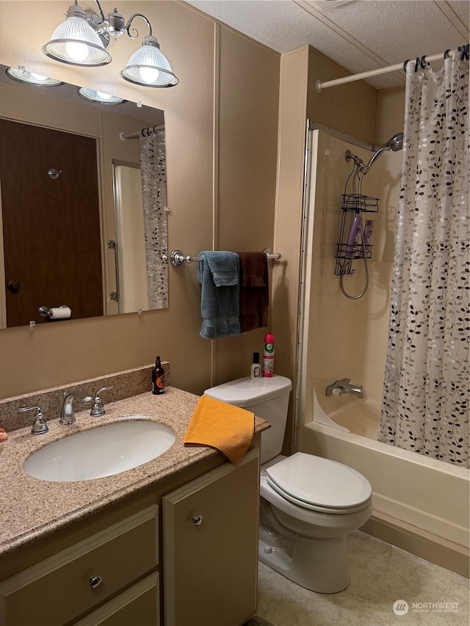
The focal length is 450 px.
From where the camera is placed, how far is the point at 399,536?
2059mm

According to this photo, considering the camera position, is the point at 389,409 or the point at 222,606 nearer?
the point at 222,606

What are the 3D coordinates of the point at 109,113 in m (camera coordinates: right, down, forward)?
(-0.44, -0.71, 1.59)

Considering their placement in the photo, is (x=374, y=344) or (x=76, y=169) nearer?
(x=76, y=169)

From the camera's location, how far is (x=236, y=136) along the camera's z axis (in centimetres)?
209

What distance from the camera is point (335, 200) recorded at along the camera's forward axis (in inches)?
95.6

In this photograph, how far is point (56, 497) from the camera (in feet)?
3.48

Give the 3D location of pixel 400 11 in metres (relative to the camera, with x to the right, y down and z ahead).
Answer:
(0.67, -1.22, 1.82)

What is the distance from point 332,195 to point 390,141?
392mm

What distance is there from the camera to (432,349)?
6.63 feet

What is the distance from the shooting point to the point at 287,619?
5.56 ft

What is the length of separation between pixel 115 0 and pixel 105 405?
143 cm

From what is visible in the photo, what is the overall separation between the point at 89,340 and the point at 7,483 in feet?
2.01

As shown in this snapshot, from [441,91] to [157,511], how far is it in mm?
1973

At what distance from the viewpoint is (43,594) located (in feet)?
3.22

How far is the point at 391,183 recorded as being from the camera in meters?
2.68

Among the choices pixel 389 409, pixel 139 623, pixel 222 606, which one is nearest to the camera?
pixel 139 623

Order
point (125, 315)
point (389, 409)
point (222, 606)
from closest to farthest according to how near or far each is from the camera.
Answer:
point (222, 606)
point (125, 315)
point (389, 409)

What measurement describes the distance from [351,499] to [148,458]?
0.79 meters

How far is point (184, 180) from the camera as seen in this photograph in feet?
6.20

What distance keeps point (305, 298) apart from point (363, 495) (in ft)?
3.27

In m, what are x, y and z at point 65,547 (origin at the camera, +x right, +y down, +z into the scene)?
(-0.38, 0.53, 1.02)

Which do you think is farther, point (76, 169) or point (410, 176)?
point (410, 176)
